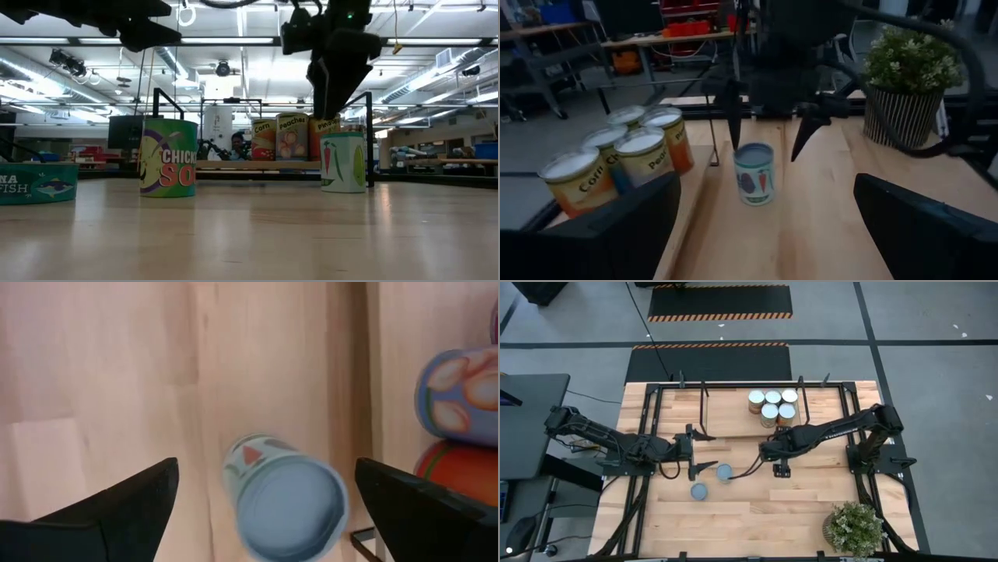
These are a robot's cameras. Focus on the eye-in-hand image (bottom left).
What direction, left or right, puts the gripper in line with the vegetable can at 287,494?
Right.
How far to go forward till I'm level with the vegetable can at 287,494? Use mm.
18 mm.
